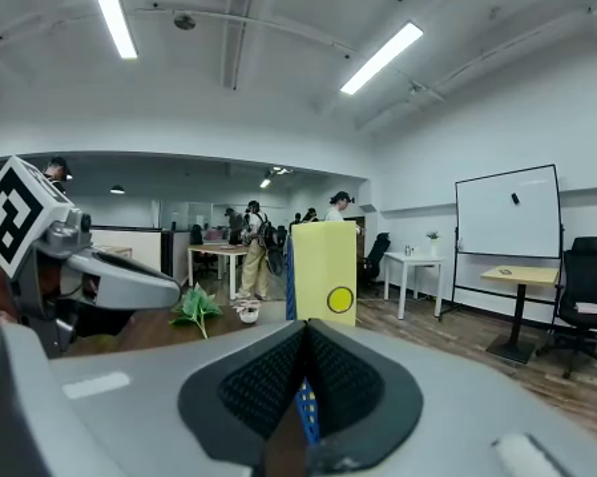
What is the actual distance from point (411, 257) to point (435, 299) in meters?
1.010

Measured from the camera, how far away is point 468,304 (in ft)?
6.689

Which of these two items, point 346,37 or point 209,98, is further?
point 209,98

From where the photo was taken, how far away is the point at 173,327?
562 mm

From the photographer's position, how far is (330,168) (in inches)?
130.86

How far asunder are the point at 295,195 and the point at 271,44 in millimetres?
4142

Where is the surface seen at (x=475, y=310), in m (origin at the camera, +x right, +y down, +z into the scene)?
(2.236, 0.969, 1.989)

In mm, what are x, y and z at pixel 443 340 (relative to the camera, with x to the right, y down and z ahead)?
(1389, 1027, 1590)

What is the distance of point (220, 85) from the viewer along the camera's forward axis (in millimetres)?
2606

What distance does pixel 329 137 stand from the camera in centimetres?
329.0

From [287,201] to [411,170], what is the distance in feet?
12.030

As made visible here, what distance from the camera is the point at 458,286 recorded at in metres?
2.068

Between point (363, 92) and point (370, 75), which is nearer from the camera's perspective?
point (370, 75)

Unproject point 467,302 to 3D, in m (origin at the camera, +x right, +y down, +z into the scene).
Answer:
(2.143, 0.864, 2.057)

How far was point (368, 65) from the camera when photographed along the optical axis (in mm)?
1565

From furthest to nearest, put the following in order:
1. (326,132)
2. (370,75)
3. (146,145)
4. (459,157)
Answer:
(326,132)
(146,145)
(459,157)
(370,75)

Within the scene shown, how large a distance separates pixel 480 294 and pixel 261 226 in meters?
3.064

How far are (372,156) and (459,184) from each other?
1945 mm

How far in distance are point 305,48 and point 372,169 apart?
2433 millimetres

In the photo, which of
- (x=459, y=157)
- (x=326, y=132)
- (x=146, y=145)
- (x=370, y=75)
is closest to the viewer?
(x=370, y=75)

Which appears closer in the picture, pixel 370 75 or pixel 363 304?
pixel 370 75

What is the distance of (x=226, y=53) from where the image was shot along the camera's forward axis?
78.03 inches

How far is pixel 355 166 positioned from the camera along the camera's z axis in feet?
11.427
